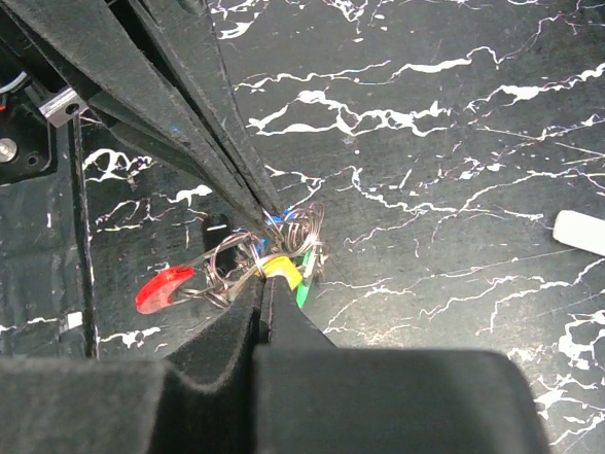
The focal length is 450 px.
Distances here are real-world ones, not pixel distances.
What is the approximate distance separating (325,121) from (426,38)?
0.362 ft

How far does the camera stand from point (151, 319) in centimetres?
30.7

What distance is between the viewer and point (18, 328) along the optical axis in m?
0.308

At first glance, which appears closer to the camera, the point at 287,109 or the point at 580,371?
the point at 580,371

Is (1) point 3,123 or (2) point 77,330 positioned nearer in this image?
(2) point 77,330

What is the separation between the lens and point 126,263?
1.044ft

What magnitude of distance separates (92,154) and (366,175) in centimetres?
21.2

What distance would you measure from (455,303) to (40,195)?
0.316 metres

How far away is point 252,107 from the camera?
1.146ft

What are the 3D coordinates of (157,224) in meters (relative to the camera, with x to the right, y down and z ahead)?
(-0.107, -0.001, 0.325)

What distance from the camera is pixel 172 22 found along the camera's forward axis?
0.421 feet

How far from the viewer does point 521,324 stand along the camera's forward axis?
0.994 feet

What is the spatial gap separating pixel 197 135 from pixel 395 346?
0.720 feet

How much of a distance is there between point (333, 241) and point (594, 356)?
0.188m

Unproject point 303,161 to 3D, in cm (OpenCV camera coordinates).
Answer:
(0.0, -4.9, 33.6)

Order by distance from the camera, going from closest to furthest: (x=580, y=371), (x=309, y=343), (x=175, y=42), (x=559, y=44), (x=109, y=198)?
(x=309, y=343) < (x=175, y=42) < (x=580, y=371) < (x=109, y=198) < (x=559, y=44)

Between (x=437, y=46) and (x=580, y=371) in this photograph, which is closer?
(x=580, y=371)

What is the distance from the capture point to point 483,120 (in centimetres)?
34.3

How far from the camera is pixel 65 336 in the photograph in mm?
307

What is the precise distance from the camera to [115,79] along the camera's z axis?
12.7 centimetres

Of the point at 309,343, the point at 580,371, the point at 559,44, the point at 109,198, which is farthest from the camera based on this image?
the point at 559,44

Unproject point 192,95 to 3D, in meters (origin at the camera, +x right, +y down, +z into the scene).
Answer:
(-0.034, -0.041, 0.139)

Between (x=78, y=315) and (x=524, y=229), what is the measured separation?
12.71 inches
